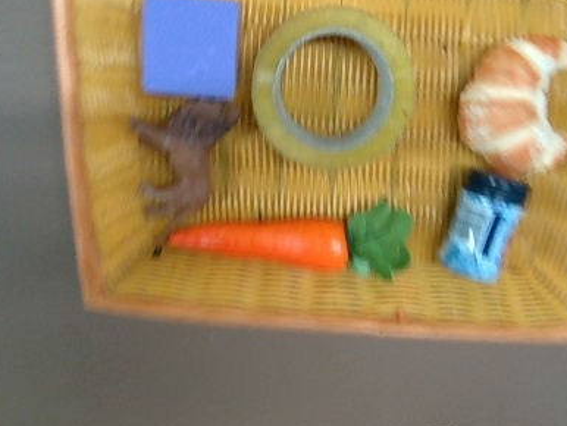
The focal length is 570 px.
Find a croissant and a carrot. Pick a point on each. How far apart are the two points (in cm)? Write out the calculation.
Croissant: at (506, 128), depth ≈ 39.4 cm
Carrot: at (300, 243), depth ≈ 43.8 cm
Difference across the image ≈ 16.4 cm
Depth difference = 43.8 − 39.4 = 4.4 cm
Straight-line distance = √(difference across the image² + depth difference²) = √(16.4² + 4.4²) = 17.0 cm
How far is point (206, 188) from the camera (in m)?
0.436
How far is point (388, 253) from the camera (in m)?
0.437
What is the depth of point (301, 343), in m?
0.490
